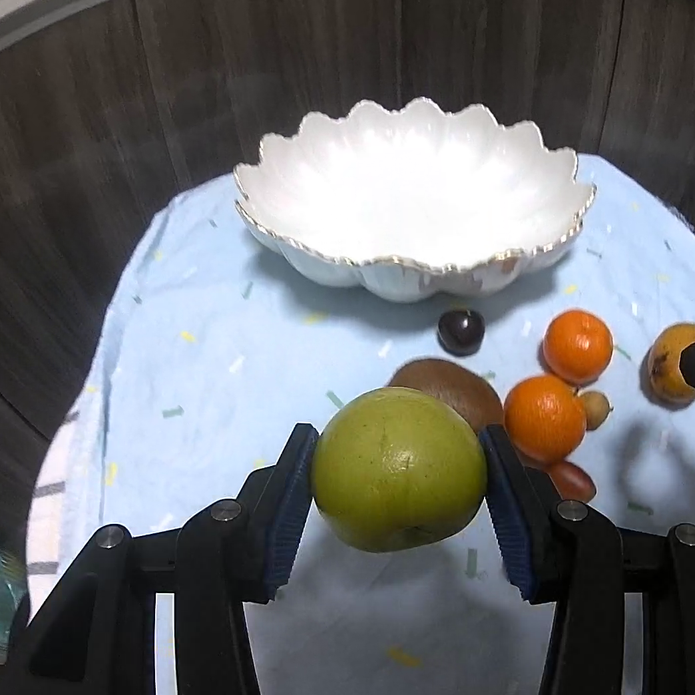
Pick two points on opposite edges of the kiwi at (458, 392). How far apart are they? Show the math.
Actual span ≈ 5.3 cm
Opposite edges: (404, 364), (503, 417)
Span in the image = √((503 − 404)² + (417 − 364)²) = 112 px
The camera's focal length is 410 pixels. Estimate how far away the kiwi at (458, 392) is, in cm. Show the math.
Depth = focal length × actual span / span in the image = 410 × 5.3 / 112 = 19.4 cm
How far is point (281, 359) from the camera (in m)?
0.251
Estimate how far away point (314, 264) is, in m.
0.234
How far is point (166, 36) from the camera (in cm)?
33.7
